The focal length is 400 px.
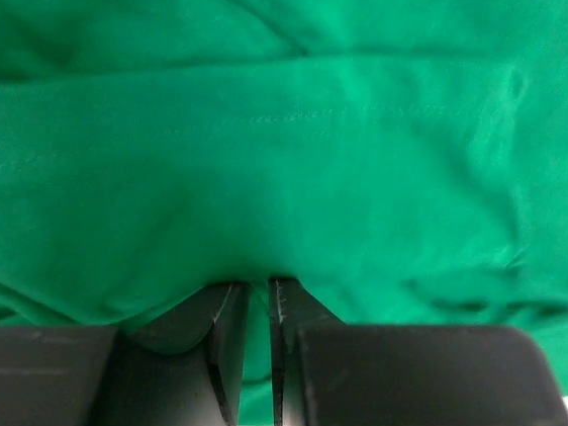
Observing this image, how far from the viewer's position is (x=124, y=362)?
38mm

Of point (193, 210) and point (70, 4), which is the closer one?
point (70, 4)

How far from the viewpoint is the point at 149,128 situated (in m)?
0.098

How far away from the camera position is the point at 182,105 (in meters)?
0.097

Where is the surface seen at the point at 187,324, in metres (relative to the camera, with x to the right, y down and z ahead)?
(-0.020, 0.023, 0.081)

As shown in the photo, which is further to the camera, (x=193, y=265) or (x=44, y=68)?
(x=193, y=265)

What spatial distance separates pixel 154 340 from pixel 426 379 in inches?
2.01

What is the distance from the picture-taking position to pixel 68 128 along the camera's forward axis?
9.6 centimetres

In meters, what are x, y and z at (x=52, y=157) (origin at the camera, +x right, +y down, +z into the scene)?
(-0.059, -0.014, 0.098)

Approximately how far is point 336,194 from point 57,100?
0.074 metres

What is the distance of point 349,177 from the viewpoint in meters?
0.109

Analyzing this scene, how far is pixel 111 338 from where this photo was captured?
0.118ft

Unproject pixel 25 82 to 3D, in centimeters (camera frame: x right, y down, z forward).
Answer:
(-6.0, -3.0, 9.0)

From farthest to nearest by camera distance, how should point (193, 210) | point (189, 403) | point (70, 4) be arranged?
1. point (193, 210)
2. point (70, 4)
3. point (189, 403)

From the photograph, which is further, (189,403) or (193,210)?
(193,210)

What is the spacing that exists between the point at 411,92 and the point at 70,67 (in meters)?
0.084

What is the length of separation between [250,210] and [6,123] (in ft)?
0.208

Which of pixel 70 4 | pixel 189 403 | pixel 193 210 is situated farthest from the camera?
pixel 193 210

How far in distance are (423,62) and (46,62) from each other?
91mm

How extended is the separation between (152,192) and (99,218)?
0.055ft

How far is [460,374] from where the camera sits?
31 mm

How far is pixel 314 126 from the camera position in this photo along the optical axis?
0.337 ft

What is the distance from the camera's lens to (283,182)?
108mm
